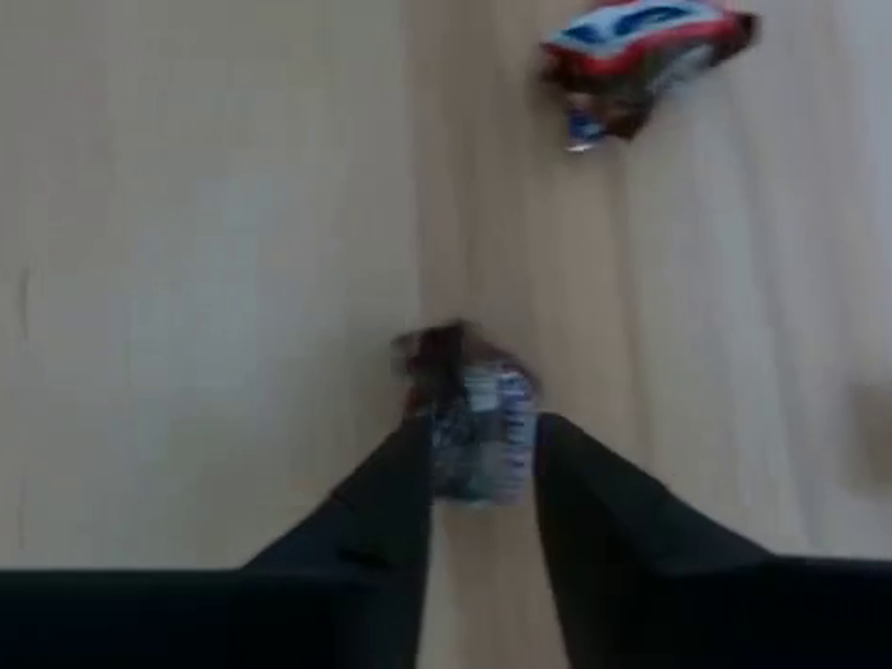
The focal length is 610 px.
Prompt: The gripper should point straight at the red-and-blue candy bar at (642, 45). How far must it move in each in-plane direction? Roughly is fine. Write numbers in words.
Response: right two inches and up three inches

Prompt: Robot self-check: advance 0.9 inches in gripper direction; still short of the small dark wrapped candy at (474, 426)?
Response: nope

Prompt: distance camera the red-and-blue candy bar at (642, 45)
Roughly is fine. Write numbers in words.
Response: five inches

